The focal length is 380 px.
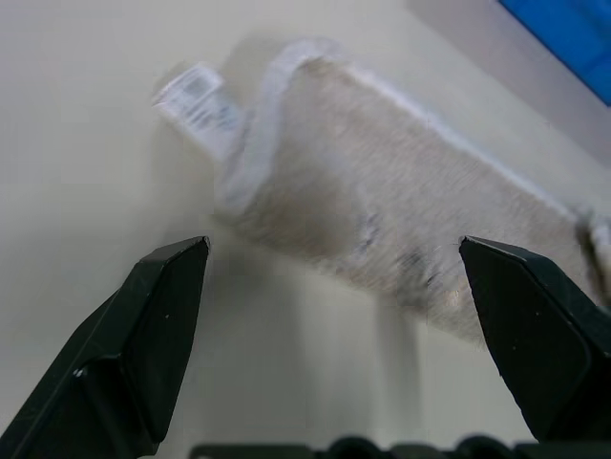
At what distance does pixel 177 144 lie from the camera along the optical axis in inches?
4.78

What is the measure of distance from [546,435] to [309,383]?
0.063 metres

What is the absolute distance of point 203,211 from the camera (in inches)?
4.58

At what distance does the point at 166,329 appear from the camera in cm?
7.2

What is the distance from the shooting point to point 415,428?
125mm

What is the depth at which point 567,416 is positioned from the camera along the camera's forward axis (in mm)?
64

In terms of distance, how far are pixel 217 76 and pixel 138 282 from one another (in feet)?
0.317

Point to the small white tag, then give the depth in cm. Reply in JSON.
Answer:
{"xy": [196, 93], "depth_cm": 13.3}

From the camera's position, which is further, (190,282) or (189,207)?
(189,207)

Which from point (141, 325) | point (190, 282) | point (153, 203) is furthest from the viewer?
point (153, 203)

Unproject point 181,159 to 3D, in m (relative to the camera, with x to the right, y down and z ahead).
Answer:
(-0.039, -0.023, 0.120)

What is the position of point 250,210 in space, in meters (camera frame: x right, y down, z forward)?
(-0.018, -0.007, 0.121)

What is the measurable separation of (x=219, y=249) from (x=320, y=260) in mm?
35

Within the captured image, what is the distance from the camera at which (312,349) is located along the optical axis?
0.118 metres

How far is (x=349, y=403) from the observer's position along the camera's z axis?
118 mm

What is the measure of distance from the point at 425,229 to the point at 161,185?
3.98 inches

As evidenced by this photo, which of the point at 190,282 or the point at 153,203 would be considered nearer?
the point at 190,282

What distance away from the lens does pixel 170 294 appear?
0.075m
